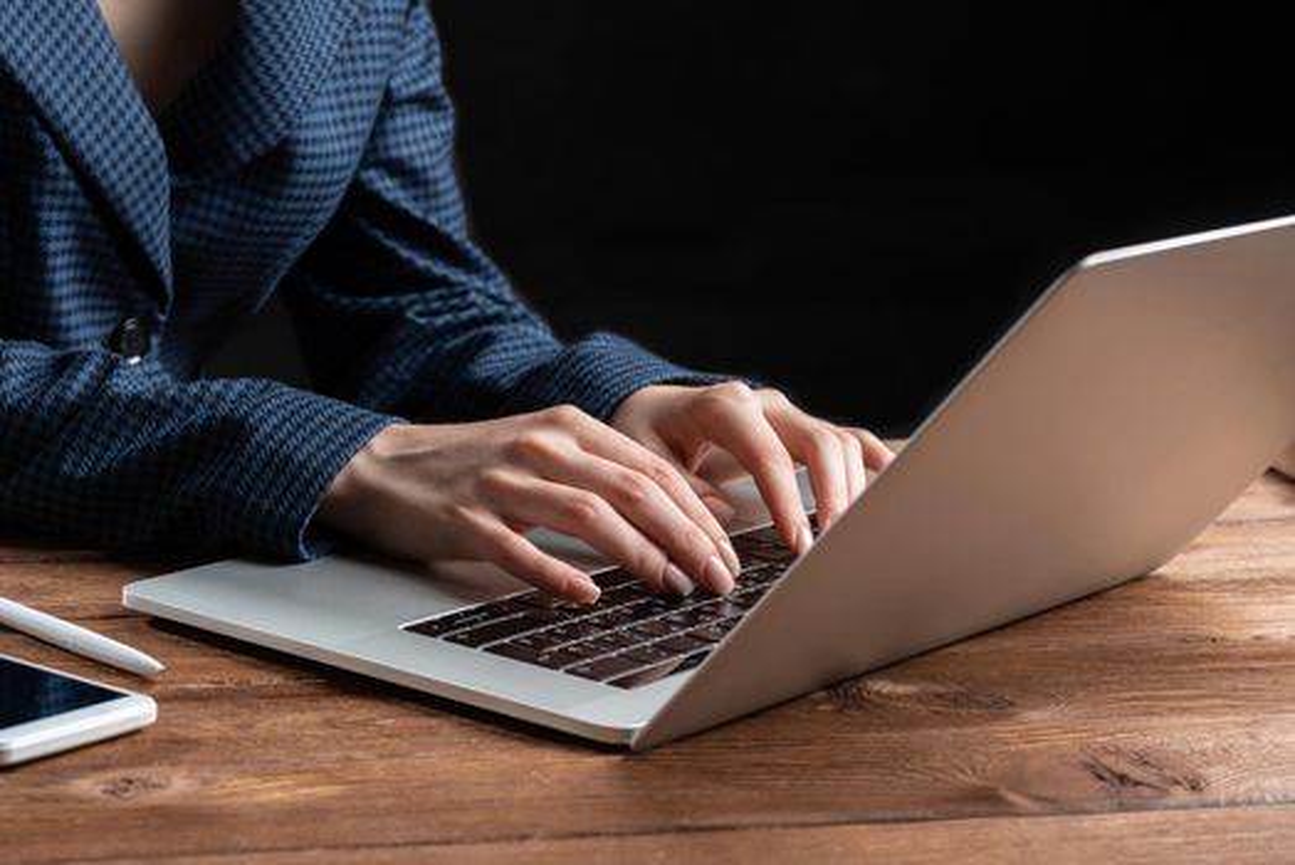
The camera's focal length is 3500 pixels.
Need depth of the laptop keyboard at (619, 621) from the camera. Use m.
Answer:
1.77 m
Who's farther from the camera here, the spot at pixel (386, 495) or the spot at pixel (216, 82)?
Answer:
The spot at pixel (216, 82)
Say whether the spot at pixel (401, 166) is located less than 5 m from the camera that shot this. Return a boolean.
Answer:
True
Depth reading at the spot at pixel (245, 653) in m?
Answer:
1.77 m
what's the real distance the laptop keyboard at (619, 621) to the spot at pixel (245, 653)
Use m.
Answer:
0.19 m
